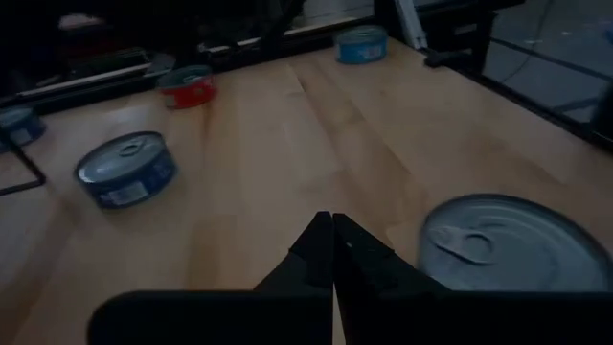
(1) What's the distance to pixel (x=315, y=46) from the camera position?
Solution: 568 mm.
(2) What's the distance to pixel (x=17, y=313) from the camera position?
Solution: 211 mm.
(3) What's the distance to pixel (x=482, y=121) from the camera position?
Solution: 308 mm.
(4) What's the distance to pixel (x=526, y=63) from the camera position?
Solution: 2230 mm.
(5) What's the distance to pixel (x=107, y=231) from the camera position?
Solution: 264 mm.
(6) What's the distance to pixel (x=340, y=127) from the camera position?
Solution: 340 mm.
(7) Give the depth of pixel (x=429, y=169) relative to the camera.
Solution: 264 mm.
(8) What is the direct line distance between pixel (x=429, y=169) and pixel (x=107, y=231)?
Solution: 281 mm.
